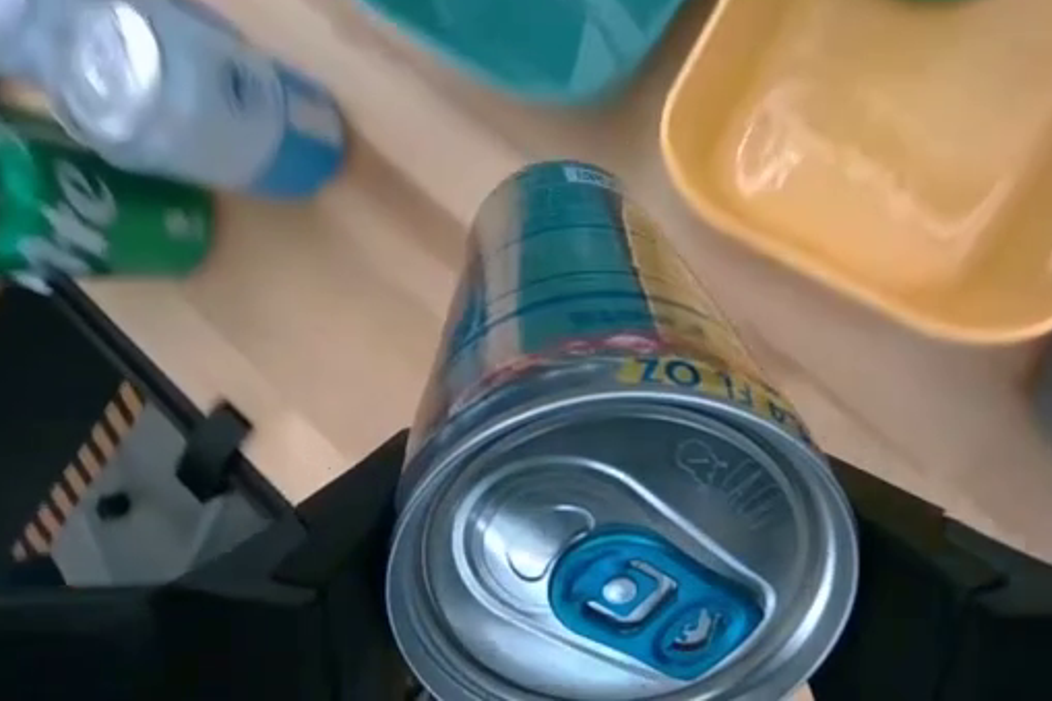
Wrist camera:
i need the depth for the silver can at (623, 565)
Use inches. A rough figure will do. About 3 inches
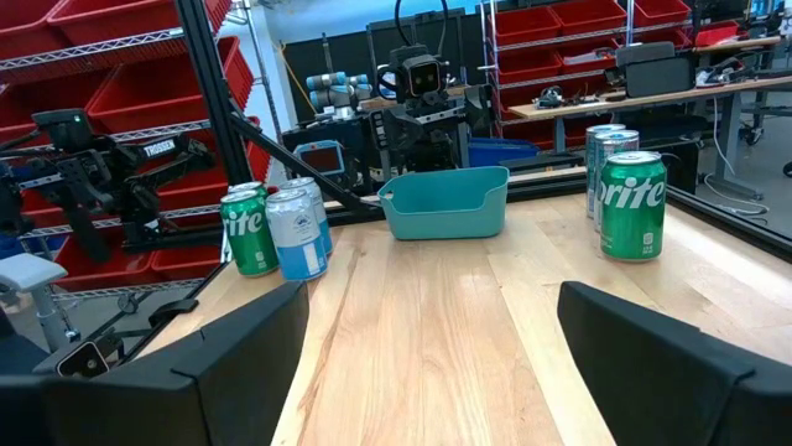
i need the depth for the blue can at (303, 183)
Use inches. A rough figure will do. About 23 inches
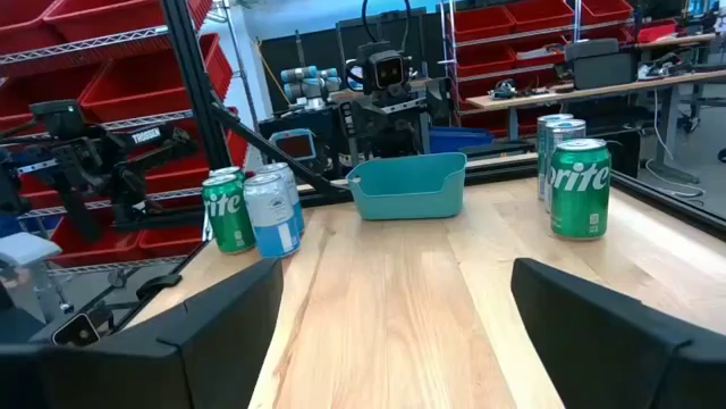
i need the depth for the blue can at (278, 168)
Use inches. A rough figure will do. About 23 inches
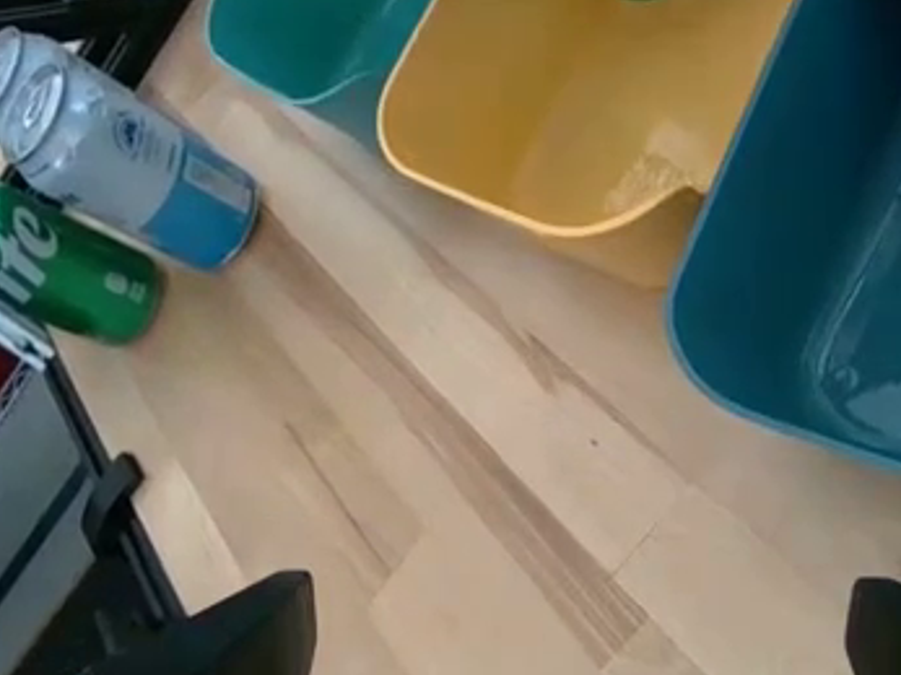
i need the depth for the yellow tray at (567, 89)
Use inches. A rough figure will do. About 15 inches
